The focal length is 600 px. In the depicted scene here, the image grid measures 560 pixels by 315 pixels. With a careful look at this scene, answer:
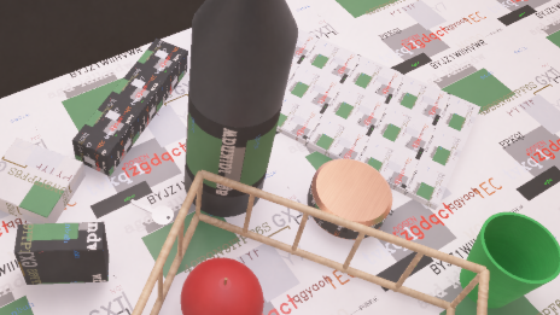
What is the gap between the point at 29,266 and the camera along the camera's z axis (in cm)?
54.0

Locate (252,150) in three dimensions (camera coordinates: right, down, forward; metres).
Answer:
(-0.026, -0.007, 0.563)

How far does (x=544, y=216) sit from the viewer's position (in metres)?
0.72

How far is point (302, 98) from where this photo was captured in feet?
2.48

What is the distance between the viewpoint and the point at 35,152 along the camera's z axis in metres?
0.63

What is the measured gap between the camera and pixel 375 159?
0.72 metres

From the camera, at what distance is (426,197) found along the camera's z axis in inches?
27.46

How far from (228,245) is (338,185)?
132 mm

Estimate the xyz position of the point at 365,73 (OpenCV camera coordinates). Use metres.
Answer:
(0.109, -0.110, 0.799)

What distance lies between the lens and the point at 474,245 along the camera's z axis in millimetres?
609

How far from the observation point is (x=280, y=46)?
1.548ft

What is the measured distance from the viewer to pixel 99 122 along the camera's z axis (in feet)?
2.13

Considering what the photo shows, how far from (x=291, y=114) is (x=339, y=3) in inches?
9.57

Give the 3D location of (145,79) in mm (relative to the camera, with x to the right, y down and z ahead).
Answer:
(-159, -93, 697)
